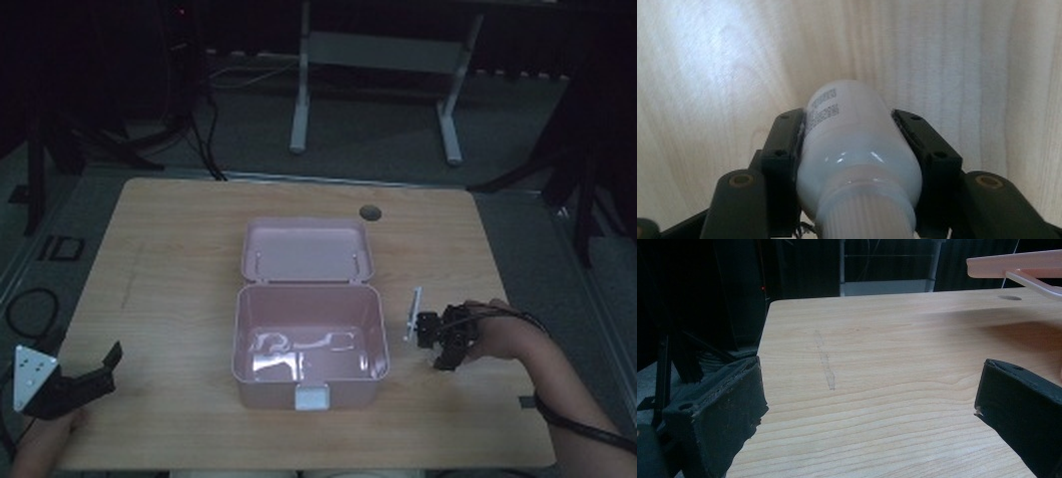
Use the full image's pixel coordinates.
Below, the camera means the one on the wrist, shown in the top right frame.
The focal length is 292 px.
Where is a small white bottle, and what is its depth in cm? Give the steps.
Pixel: (855, 162)
Opposite edges: (797, 180), (922, 180)
Span in the image = 922 - 797 = 125 px
True span ≈ 3.2 cm
Depth = focal length · true span / span in the image = 292 · 3.2 / 125 = 7.5 cm
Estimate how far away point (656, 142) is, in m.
0.130
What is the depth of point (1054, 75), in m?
0.128
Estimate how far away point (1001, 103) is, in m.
0.132
